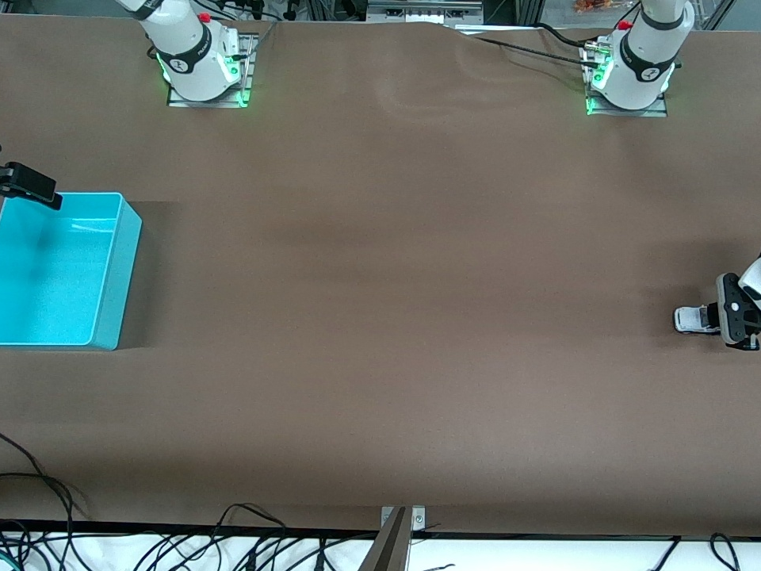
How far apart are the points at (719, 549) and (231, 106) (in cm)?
138.8
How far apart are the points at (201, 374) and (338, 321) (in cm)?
29.4
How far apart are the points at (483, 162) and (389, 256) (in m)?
0.32
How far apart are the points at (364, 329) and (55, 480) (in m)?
0.65
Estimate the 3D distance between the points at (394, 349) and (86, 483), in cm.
63.5
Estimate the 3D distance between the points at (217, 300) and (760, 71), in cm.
140.6
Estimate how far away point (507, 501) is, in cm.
96.9
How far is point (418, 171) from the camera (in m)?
1.19
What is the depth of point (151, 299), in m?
1.10
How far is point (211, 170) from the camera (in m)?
1.20
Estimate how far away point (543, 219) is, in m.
1.15
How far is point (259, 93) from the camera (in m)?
1.26
